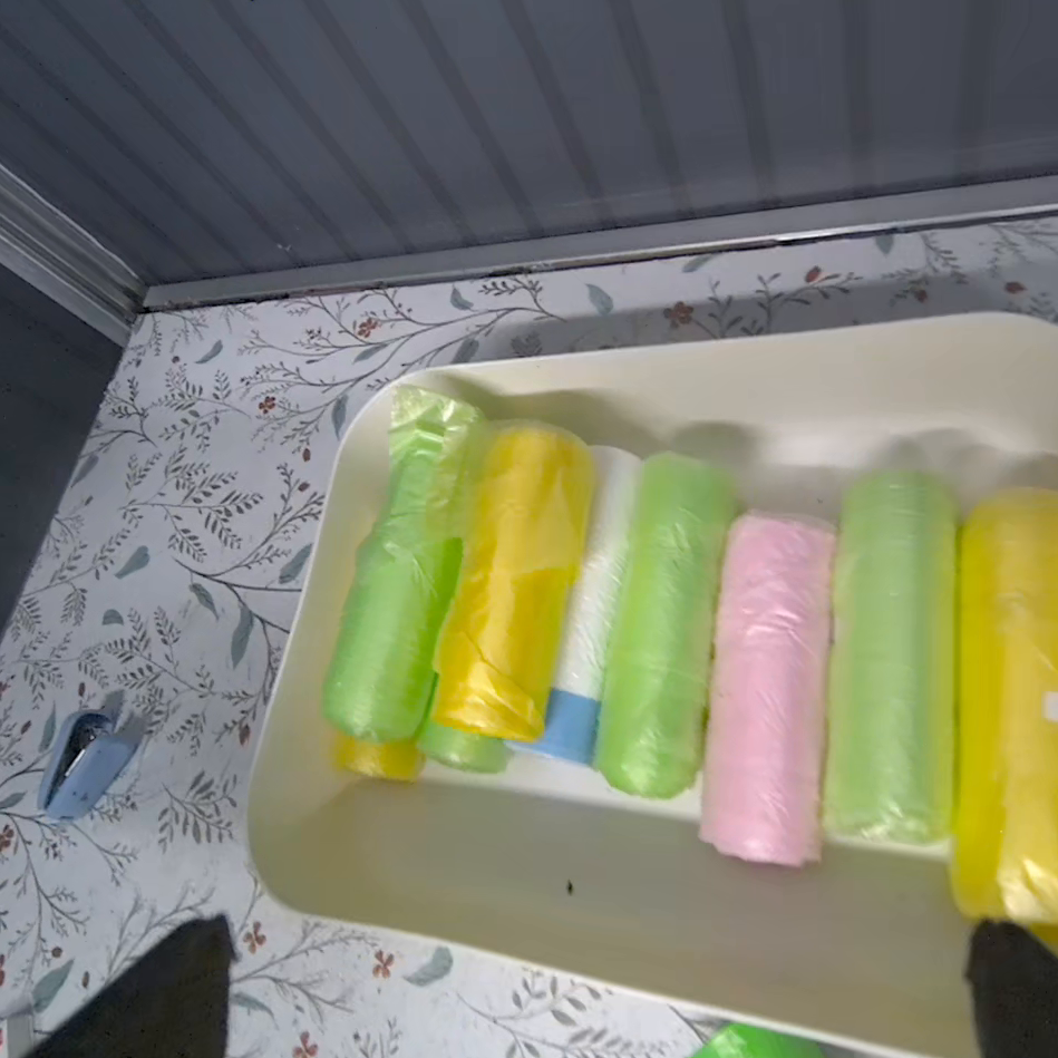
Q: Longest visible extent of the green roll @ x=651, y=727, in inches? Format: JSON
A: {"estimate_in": 5.6}
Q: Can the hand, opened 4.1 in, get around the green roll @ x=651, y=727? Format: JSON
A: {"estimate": true}
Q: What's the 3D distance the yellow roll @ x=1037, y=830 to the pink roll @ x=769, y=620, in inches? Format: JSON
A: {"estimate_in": 4.6}
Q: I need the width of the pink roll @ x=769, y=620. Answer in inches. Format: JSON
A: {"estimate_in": 1.8}
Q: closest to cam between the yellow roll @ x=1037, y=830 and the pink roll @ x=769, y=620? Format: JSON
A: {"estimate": "yellow roll"}
